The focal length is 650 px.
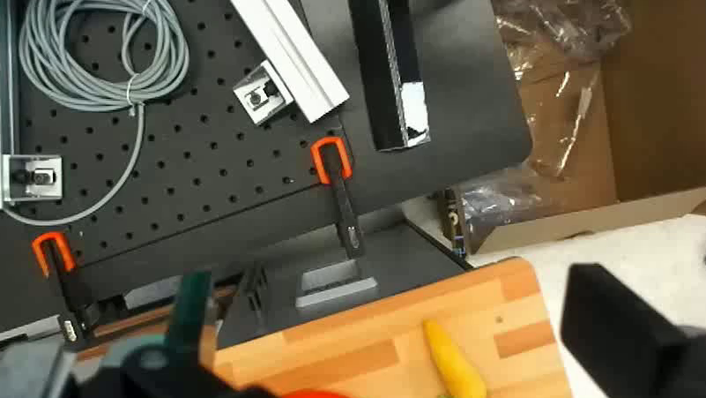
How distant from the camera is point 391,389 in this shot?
2.455 ft

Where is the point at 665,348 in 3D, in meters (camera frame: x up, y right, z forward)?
(-0.026, 0.054, 0.119)

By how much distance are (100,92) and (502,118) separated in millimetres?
383

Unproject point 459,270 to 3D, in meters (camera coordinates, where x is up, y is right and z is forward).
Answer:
(-0.087, 0.127, 0.796)

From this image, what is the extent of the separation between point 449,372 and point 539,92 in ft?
2.356

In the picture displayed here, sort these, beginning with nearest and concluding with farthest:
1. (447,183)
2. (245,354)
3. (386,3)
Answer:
(386,3) < (447,183) < (245,354)

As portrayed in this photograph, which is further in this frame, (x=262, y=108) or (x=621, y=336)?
(x=262, y=108)

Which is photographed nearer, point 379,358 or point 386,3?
point 386,3

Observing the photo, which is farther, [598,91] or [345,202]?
[598,91]

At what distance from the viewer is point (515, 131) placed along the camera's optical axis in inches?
24.95

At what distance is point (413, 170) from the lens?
631 millimetres

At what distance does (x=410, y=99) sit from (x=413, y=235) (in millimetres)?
600

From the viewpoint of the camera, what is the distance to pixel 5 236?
610 mm

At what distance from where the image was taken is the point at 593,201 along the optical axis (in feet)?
4.302

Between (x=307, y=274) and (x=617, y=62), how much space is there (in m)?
0.680

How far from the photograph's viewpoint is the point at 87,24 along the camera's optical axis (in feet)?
1.980

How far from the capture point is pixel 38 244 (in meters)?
0.593

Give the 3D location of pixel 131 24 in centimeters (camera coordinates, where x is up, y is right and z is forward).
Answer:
(16.7, -21.1, 60.5)

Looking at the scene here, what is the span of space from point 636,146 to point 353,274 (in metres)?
0.602

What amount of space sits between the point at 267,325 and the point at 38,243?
30.9 cm

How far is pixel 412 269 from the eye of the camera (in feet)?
2.890

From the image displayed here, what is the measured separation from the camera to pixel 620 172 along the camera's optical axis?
4.194 feet

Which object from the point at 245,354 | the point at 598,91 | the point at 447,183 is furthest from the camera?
the point at 598,91
